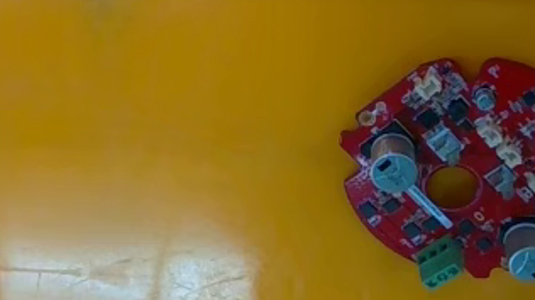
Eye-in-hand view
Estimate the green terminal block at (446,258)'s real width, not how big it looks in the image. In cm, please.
about 1.9 centimetres
